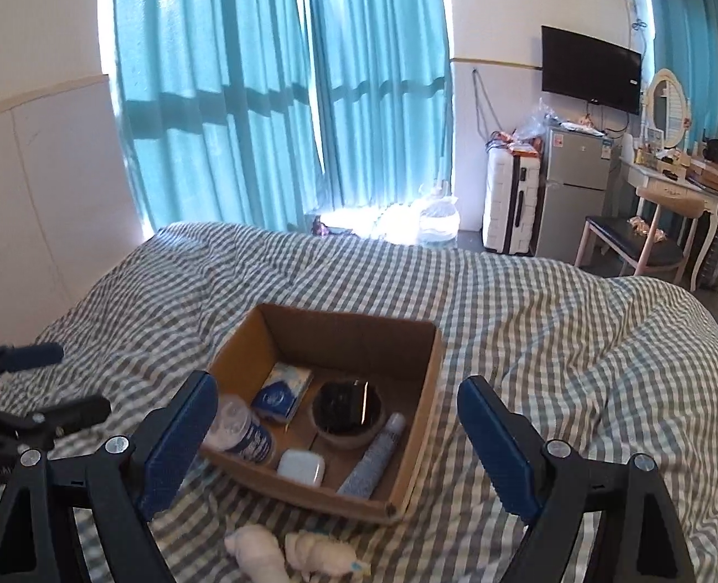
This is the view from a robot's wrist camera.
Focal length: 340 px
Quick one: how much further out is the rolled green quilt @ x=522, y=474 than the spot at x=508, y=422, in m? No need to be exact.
This image doesn't seem to have a rolled green quilt in it.
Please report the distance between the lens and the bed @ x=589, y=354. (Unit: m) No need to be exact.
0.41 meters
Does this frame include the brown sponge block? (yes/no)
no
